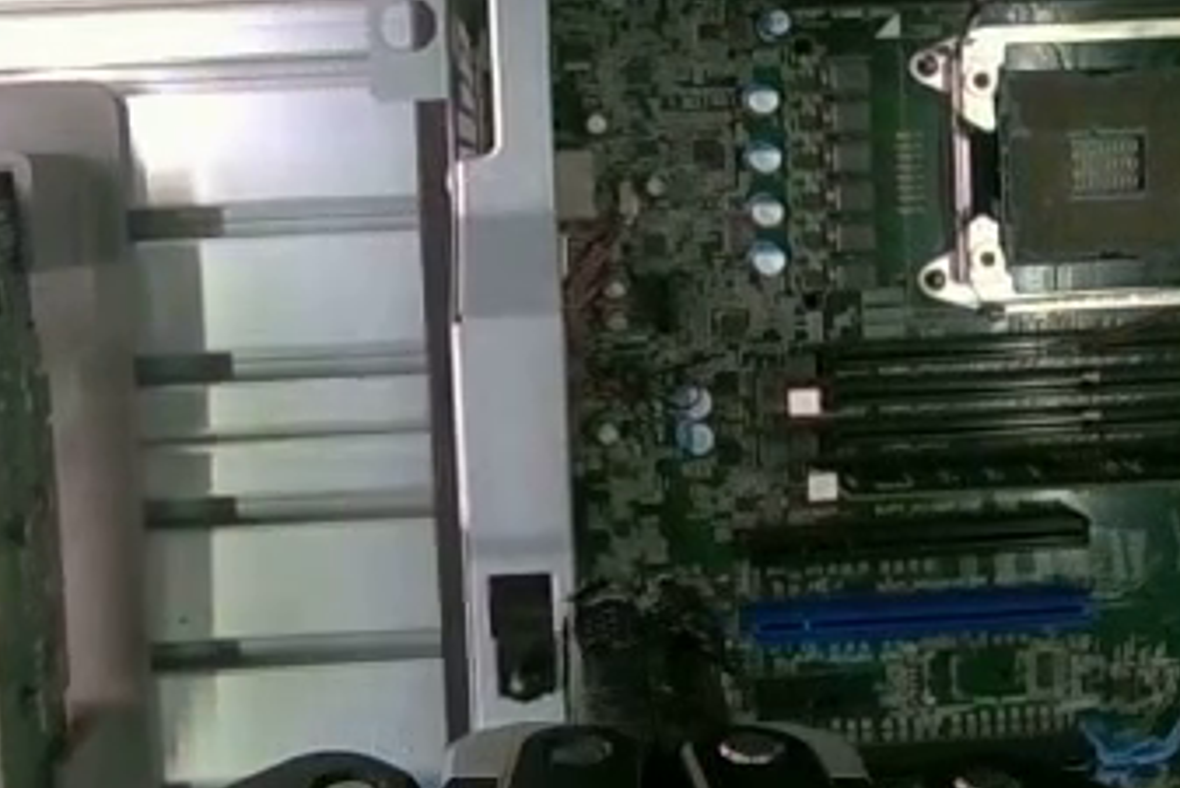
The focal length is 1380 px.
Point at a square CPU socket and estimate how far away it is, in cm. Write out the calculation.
Position in the image: (1108, 148)
Edges: (1108, 68), (1108, 260)
Span in the image = 260 - 68 = 192 px
True span ≈ 5.1 cm
Distance from the camera = focal length * true span / span in the image = 1380 * 5.1 / 192 = 36.7 cm
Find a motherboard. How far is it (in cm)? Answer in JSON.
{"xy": [1090, 218], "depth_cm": 36.2}
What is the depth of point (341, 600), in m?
0.380
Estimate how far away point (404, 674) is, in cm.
38.1
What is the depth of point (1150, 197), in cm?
36.2
